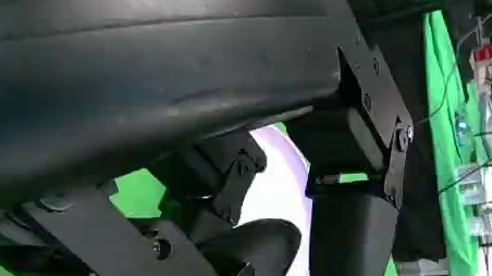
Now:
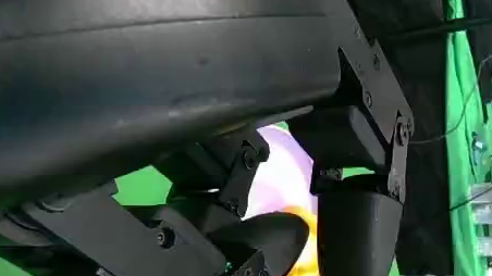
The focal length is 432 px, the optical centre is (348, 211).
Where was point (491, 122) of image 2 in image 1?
[472, 101]
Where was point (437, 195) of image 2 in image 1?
[424, 178]
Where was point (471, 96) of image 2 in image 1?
[451, 76]
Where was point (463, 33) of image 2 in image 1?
[439, 13]
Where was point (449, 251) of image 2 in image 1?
[440, 234]
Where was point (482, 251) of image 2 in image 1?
[473, 231]
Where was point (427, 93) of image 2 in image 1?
[407, 77]
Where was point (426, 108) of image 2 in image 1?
[407, 91]
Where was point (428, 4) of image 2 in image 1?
out of view
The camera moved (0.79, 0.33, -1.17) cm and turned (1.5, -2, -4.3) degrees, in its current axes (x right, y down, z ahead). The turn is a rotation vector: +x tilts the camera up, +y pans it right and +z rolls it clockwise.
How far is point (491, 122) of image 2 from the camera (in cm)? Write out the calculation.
Same point in image 1: (472, 101)
Lens distortion: small
With the camera's turn undone = (472, 101) rotated by (-1.5, 2, 4.3) degrees = (495, 122)
Parallax in x = 495 - 491 = 4 px, too small to triangulate
Depth ≈ 140.4 cm
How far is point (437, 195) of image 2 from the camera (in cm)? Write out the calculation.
Same point in image 1: (424, 178)
Lens distortion: small
With the camera's turn undone = (424, 178) rotated by (-1.5, 2, 4.3) degrees = (441, 196)
Parallax in x = 441 - 437 = 4 px, too small to triangulate
Depth ≈ 101.5 cm
